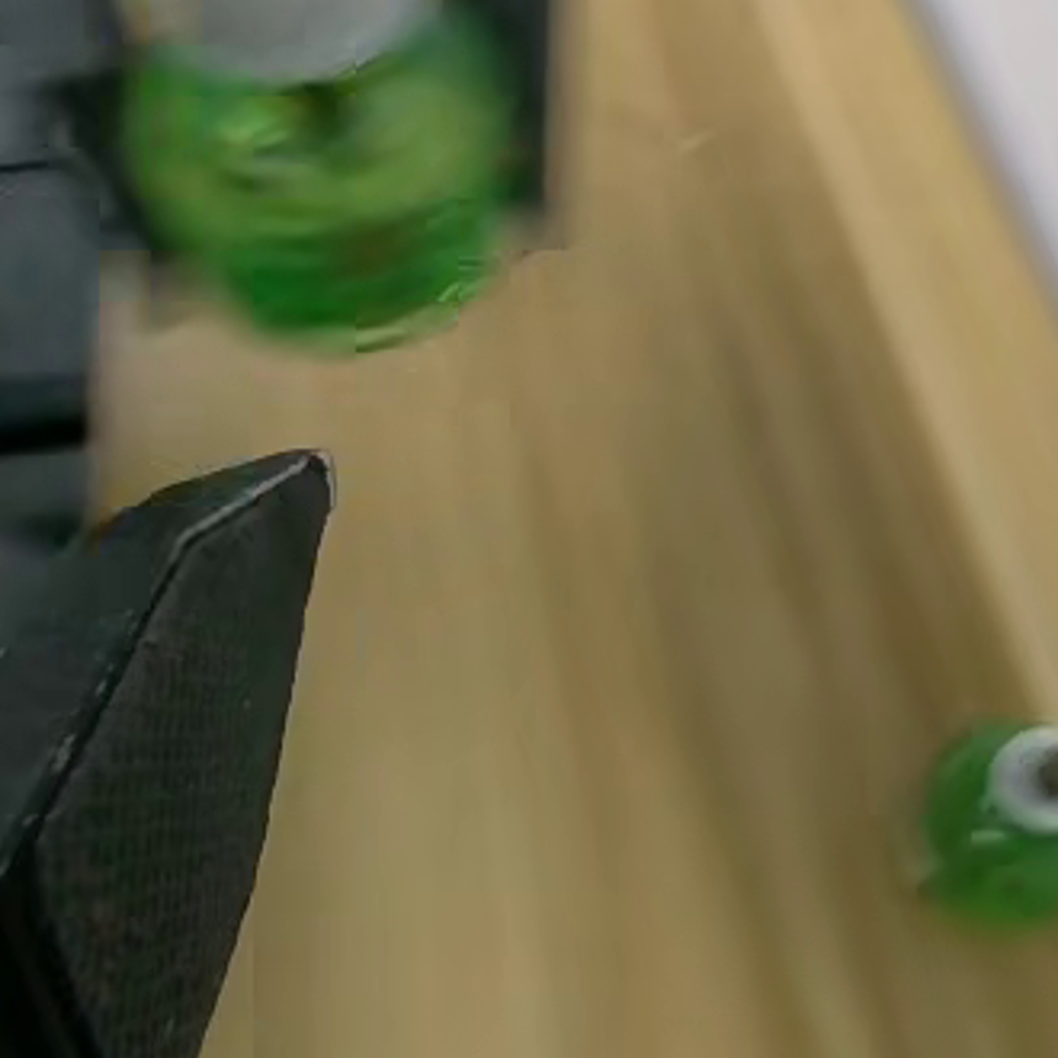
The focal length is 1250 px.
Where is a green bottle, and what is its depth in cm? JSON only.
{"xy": [1017, 831], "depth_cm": 28.1}
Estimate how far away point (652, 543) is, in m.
0.348
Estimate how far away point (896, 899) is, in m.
0.295
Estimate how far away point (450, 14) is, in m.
0.144
